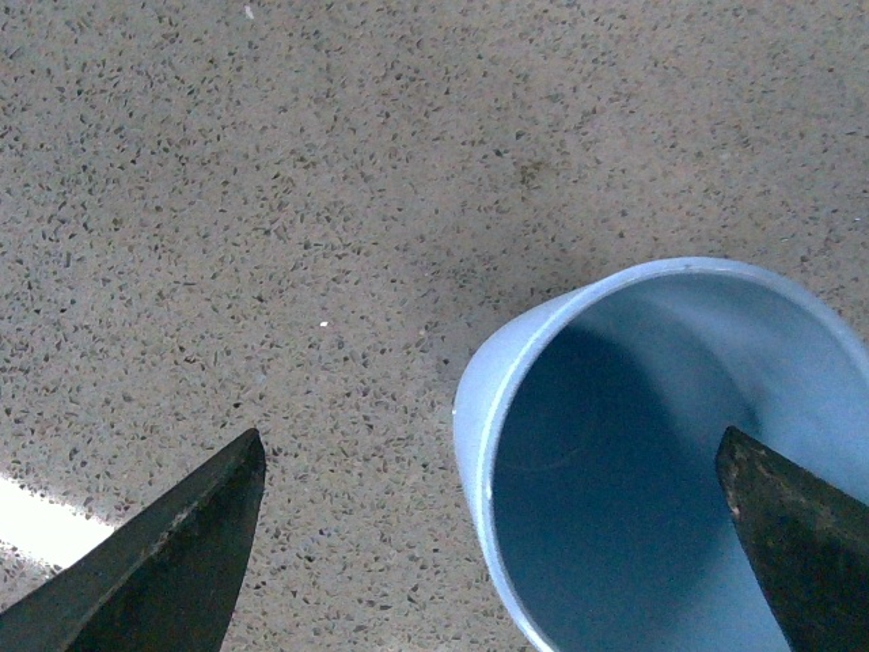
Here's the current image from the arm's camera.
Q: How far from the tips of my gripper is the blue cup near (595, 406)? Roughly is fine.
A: ~11 cm
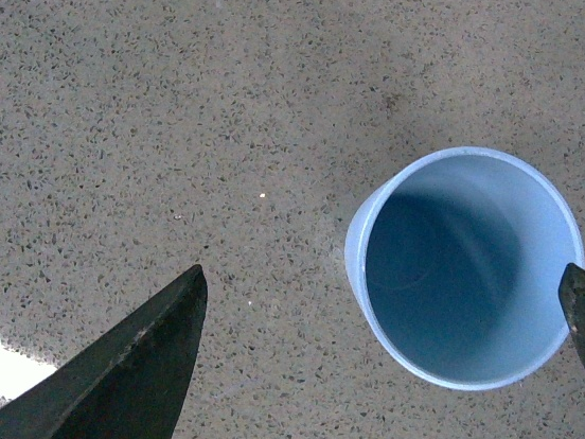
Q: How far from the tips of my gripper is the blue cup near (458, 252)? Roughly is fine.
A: ~13 cm
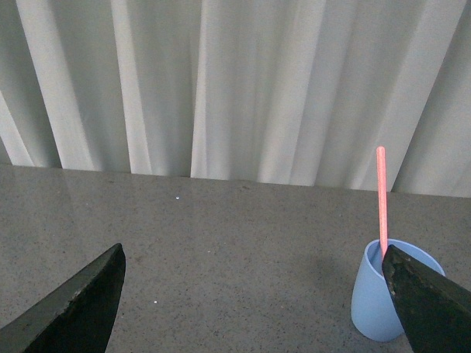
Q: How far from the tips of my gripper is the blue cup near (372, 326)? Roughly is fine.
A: ~32 cm
